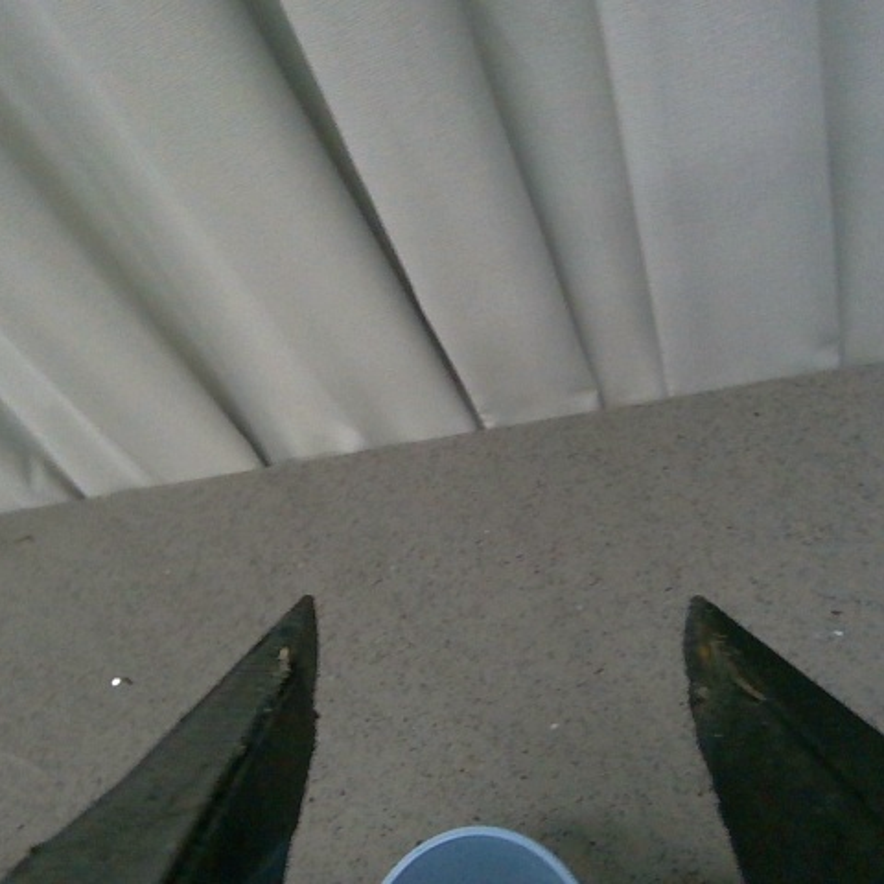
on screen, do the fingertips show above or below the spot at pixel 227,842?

Above.

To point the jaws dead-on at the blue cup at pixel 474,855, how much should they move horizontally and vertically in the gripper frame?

Right by 0.7 centimetres, down by 16.0 centimetres.

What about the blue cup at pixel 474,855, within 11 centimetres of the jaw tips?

No.

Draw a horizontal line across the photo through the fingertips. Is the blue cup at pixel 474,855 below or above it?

Below.

